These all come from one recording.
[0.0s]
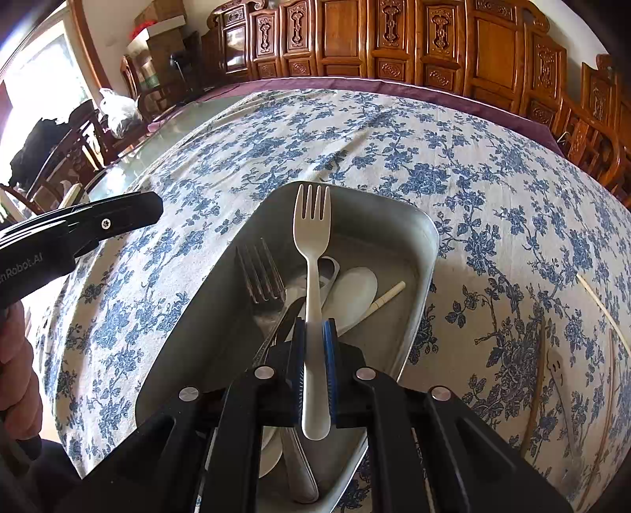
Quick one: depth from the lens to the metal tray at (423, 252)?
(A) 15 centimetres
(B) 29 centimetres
(A) 15 centimetres
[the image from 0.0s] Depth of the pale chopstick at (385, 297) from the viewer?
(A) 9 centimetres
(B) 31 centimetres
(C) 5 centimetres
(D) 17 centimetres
(D) 17 centimetres
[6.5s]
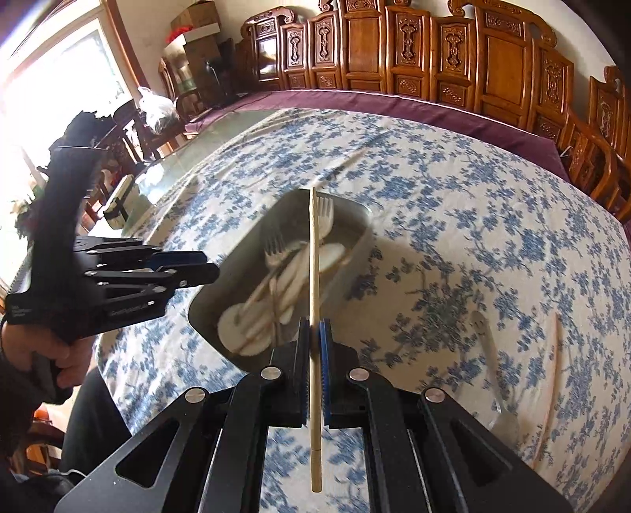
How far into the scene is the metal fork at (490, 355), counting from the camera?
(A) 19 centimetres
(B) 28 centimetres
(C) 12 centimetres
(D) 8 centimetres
(A) 19 centimetres
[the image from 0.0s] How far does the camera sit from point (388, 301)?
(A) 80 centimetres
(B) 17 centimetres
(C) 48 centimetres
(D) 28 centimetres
(B) 17 centimetres
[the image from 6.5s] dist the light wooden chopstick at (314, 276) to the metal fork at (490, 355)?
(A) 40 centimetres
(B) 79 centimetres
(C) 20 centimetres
(C) 20 centimetres
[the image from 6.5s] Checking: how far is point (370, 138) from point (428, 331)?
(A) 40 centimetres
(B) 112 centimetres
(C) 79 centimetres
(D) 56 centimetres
(A) 40 centimetres
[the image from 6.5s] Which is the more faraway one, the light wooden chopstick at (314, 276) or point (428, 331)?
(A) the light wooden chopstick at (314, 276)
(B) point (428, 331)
(B) point (428, 331)
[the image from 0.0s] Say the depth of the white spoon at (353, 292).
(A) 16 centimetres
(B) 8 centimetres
(A) 16 centimetres
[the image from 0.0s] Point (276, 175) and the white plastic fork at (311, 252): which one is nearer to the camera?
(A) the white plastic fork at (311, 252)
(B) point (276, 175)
(A) the white plastic fork at (311, 252)
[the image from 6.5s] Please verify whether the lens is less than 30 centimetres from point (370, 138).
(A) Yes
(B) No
(B) No
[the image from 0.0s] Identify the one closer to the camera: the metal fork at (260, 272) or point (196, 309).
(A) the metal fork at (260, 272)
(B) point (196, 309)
(B) point (196, 309)
